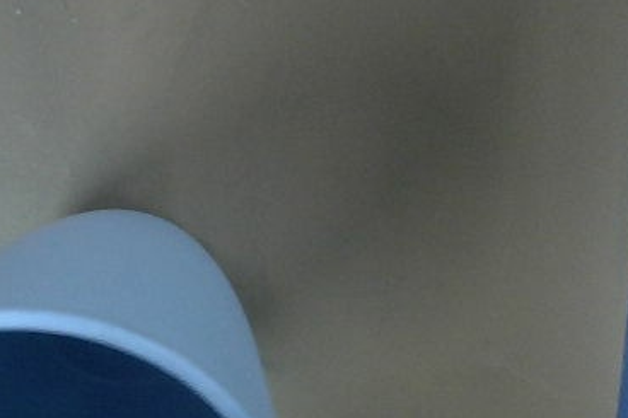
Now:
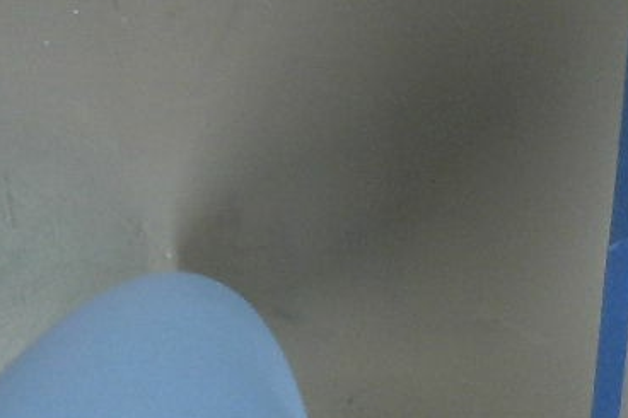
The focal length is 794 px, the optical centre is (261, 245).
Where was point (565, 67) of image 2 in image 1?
[586, 80]
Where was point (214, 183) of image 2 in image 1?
[181, 211]
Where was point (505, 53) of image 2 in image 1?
[518, 64]
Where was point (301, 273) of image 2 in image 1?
[282, 315]
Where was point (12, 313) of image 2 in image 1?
out of view
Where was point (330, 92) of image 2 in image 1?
[315, 108]
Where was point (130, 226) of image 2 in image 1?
hidden
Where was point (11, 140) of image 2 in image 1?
out of view
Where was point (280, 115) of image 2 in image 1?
[258, 133]
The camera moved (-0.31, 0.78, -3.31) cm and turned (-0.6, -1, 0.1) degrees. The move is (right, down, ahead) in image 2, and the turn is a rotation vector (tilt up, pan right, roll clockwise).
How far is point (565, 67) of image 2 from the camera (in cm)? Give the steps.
In image 1: (586, 80)
Lens distortion: small
Without the rotation = (586, 80) rotated by (0.6, 1, -0.1) degrees = (603, 69)
Disparity in x = 603 - 565 = 38 px
Pixels from centre = 603 - 261 = 342 px
Depth = (focal length * move right - pixels from centre * move ahead) / disparity = (794 * (-0.31) - 342 * (-3.31)) / 38 = (-246.14 - (-1132.02)) / 38 = 885.88 / 38 = 23.3 cm
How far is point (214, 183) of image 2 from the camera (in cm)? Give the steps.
In image 1: (181, 211)
Lens distortion: small
Without the rotation = (181, 211) rotated by (0.6, 1, -0.1) degrees = (195, 203)
Disparity in y = 203 - 183 = 20 px
Pixels from centre = 203 - 245 = -42 px
Depth = (focal length * move down - pixels from centre * move ahead) / disparity = (794 * 0.78 - (-42) * (-3.31)) / 20 = (619.32 - 139.02) / 20 = 480.3 / 20 = 24.0 cm
